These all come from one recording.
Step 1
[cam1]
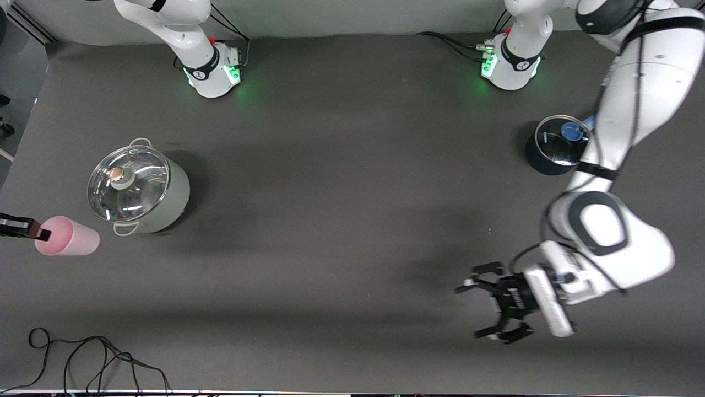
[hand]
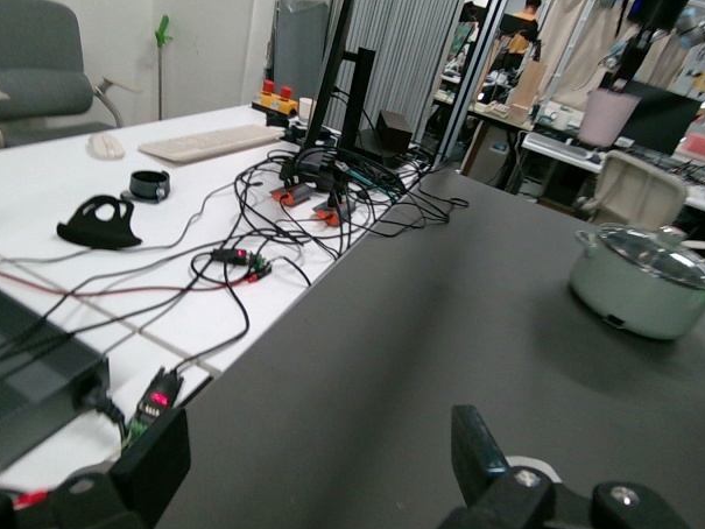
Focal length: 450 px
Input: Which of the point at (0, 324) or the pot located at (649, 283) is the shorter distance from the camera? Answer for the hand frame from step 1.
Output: point at (0, 324)
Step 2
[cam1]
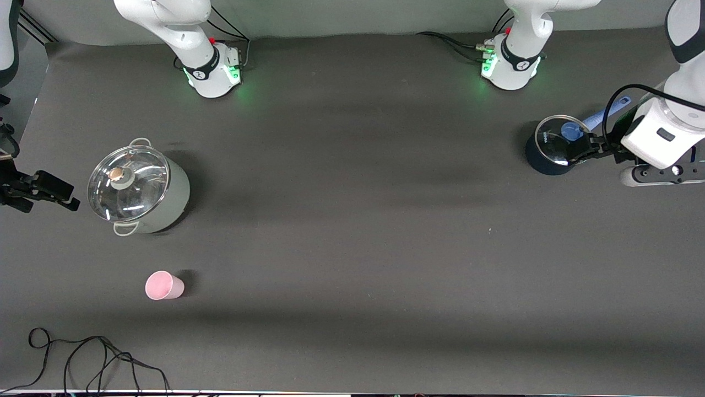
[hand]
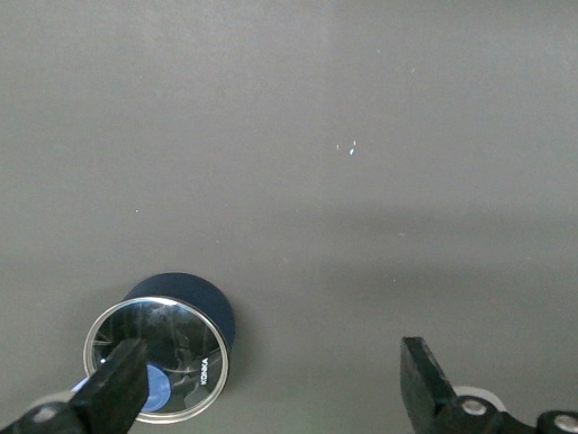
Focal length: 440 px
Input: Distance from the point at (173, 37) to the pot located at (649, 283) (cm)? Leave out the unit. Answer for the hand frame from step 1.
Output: 247.2
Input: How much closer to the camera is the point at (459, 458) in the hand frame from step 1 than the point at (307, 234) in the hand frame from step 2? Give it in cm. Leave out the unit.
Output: 43.1
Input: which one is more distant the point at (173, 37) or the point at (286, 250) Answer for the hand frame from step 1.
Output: point at (173, 37)
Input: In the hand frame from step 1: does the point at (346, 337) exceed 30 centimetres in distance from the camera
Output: yep
